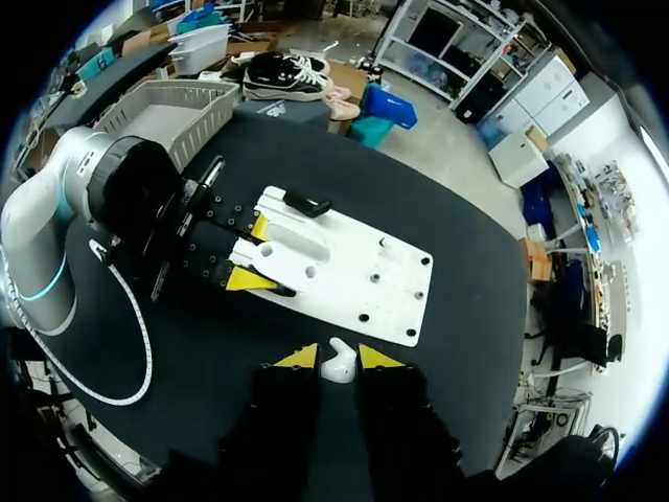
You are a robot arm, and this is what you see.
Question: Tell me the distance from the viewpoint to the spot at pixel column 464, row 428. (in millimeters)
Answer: The depth is 298 mm.

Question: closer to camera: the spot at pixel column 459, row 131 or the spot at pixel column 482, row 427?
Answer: The spot at pixel column 482, row 427 is closest.

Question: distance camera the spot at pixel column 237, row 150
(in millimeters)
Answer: Maybe 331 mm.

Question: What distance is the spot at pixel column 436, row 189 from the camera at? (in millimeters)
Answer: The depth is 427 mm.

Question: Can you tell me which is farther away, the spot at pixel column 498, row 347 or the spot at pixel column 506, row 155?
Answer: My answer is the spot at pixel column 506, row 155.

